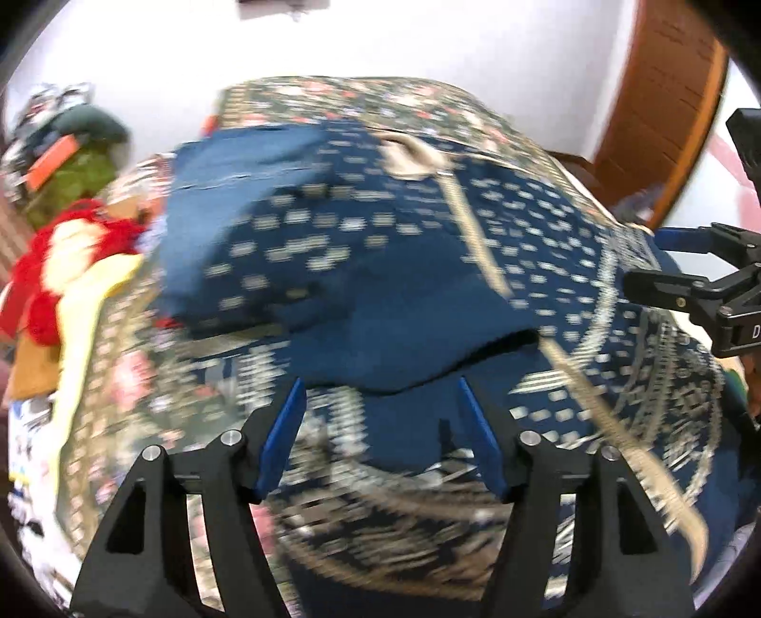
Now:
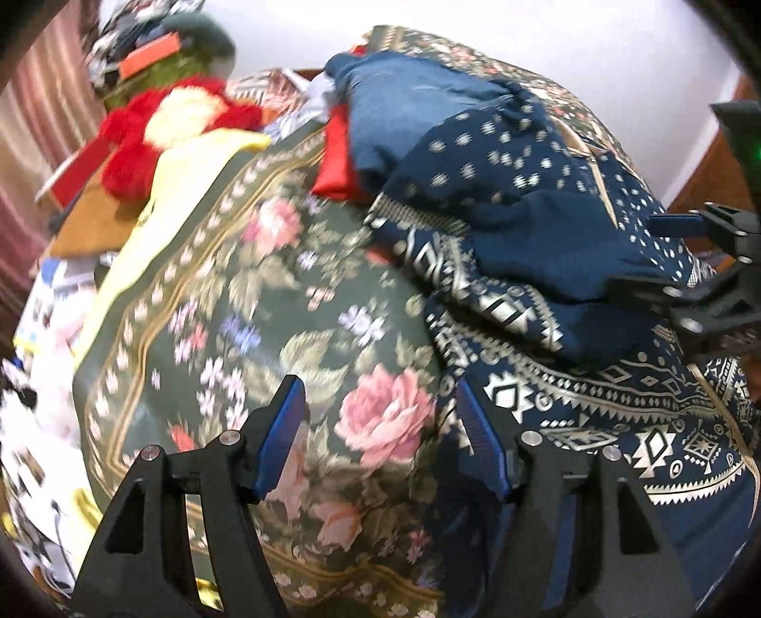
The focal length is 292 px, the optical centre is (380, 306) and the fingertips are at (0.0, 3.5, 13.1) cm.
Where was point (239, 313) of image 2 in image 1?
[125, 462]
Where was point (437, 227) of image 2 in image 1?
[259, 337]
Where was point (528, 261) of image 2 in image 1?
[329, 363]
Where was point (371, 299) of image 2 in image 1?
[208, 431]
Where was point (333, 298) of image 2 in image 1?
[183, 435]
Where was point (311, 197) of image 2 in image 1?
[163, 331]
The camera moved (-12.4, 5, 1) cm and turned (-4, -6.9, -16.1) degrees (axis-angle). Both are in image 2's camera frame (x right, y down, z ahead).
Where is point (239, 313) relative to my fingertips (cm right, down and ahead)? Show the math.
Match in image 1: (125, 462)
Lens distortion: too large to triangulate
Depth ~ 15.4 cm
Right of the camera ~ -8.2 cm
Down from the camera ~ 0.4 cm
Offset = (right, down, depth) - fingertips = (-8.2, 0.4, 15.4) - (0.0, 3.5, 13.1) = (-8.2, -3.1, 2.3) cm
Would closing now pinch that exact spot? no
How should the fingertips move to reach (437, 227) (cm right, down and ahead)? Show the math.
Match in image 1: (259, 337)
Lens distortion: too large to triangulate
Depth ~ 21.3 cm
Right of the camera ~ 4.3 cm
Down from the camera ~ -6.0 cm
Offset = (right, down, depth) - fingertips = (4.3, -6.0, 21.3) - (0.0, 3.5, 13.1) = (4.3, -9.5, 8.2) cm
Would closing now pinch that exact spot? no
